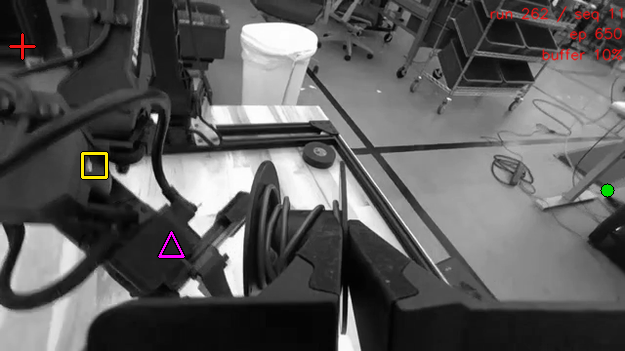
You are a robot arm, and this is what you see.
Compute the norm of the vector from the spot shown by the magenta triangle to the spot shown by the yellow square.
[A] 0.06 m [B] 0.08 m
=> B
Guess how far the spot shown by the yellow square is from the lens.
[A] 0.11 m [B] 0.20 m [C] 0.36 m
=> B
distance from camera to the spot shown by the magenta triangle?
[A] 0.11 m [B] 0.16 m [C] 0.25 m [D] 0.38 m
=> C
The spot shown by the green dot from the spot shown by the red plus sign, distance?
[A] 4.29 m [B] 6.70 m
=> A
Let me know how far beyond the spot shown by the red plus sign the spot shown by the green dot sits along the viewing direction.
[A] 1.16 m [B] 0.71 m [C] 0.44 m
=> B
